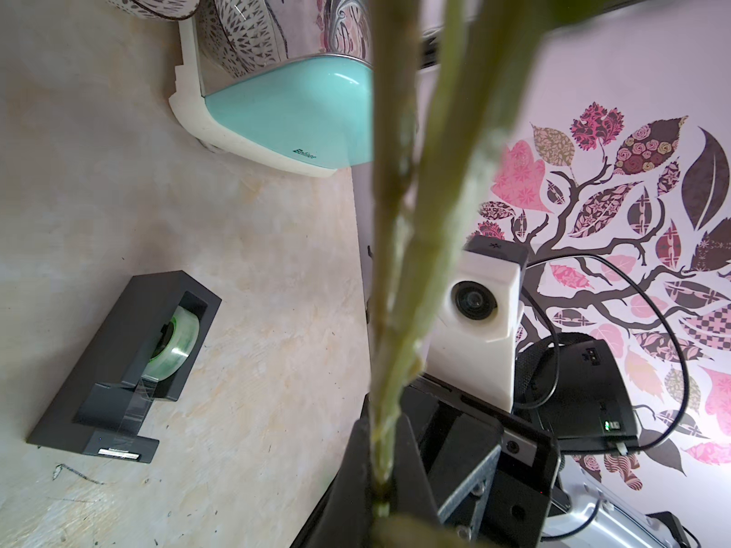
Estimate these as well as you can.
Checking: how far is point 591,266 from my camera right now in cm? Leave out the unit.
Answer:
60
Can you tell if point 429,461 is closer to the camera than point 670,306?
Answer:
yes
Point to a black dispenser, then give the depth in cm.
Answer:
123,370, 20 cm
